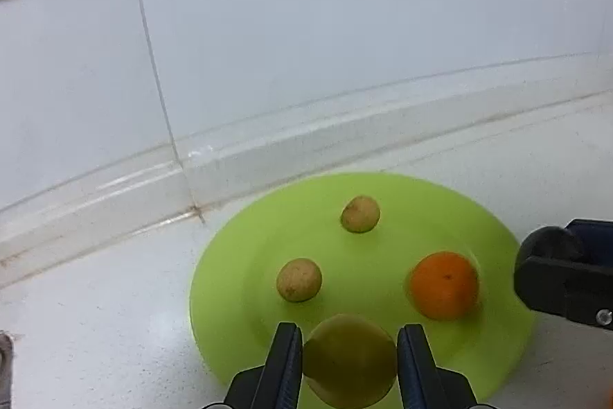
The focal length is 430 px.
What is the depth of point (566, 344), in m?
0.236
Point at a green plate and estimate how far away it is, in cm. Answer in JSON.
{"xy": [236, 306], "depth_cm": 25.3}
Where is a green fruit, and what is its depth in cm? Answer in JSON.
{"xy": [348, 353], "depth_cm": 11.3}
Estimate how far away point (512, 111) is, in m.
0.467
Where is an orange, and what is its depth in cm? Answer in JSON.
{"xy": [444, 281], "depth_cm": 23.4}
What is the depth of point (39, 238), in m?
0.285
